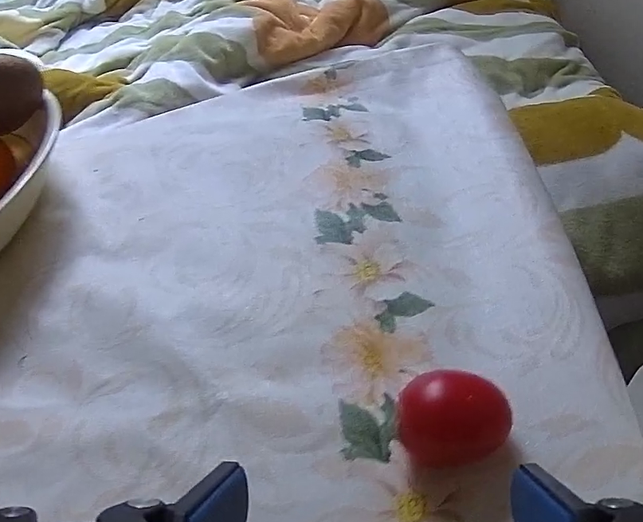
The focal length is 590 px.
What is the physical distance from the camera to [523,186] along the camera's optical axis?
9.40 inches

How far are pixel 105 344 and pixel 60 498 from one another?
0.060 metres

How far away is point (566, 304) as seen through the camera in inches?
7.66

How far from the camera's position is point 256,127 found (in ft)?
0.988

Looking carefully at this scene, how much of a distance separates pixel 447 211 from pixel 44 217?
0.600 feet

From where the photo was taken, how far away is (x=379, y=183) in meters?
0.260

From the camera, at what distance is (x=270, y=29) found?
744mm

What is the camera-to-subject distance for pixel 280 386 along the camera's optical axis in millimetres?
188

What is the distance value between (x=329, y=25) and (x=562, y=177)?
0.466 m

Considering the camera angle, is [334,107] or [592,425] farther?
[334,107]

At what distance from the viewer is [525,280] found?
0.207 meters

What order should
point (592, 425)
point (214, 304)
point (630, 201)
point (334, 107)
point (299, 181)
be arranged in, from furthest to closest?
point (630, 201), point (334, 107), point (299, 181), point (214, 304), point (592, 425)

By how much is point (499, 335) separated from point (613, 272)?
0.261 meters

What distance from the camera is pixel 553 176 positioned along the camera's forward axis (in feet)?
1.435

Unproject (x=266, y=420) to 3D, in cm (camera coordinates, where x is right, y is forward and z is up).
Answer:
(-1.7, 17.9, -4.9)

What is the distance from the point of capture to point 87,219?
0.255m

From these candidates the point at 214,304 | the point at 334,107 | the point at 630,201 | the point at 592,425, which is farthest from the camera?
the point at 630,201

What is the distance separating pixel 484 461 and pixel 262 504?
0.218ft

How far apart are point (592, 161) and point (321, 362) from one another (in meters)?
0.338

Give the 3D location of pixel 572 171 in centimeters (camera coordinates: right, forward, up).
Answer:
(19.4, 43.4, 7.4)

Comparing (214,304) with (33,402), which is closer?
(33,402)

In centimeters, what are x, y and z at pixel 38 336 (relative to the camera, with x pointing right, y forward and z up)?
(-10.8, 20.7, -2.6)

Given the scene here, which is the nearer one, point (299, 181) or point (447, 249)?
point (447, 249)
